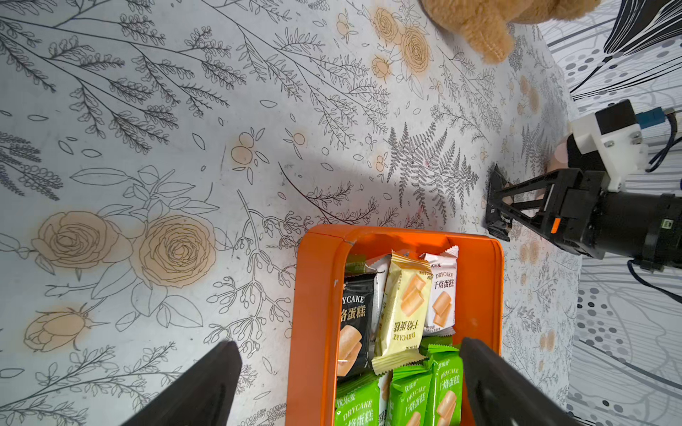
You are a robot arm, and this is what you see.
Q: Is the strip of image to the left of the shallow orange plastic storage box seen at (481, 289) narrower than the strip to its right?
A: no
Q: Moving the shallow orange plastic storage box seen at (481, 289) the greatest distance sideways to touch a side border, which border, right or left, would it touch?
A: left
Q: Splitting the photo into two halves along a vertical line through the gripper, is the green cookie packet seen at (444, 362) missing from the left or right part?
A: left
